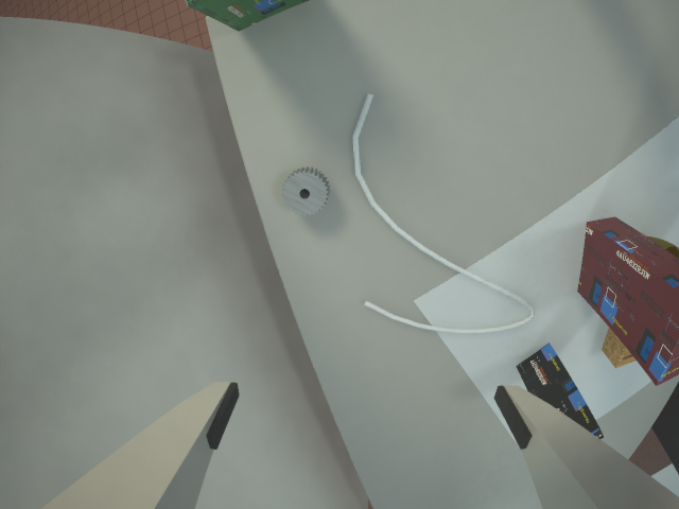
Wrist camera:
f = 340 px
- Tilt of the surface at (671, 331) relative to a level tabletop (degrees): 90
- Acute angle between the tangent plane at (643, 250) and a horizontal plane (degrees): 90
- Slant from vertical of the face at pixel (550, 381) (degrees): 0
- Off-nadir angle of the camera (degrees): 26
